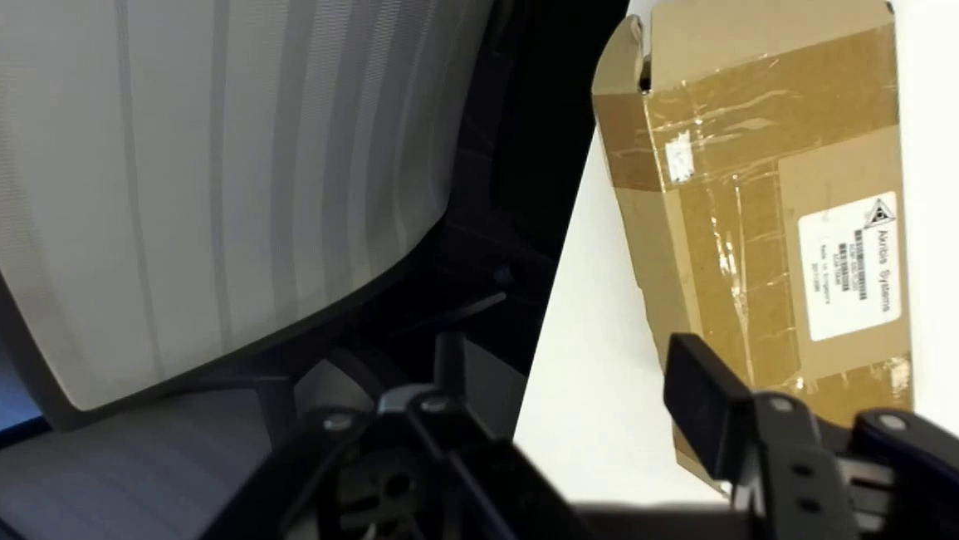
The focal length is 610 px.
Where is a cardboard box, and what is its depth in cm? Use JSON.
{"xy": [749, 119], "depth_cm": 30.4}
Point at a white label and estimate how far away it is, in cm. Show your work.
Location: (848, 235)
Edge pixels: (803, 271), (898, 262)
Span in the image = √((898 - 803)² + (271 - 262)²) = 95 px
Real span ≈ 5.2 cm
Depth = focal length · real span / span in the image = 610 · 5.2 / 95 = 33.4 cm
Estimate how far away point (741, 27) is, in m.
0.30
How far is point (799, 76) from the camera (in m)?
0.30
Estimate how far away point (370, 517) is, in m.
0.12
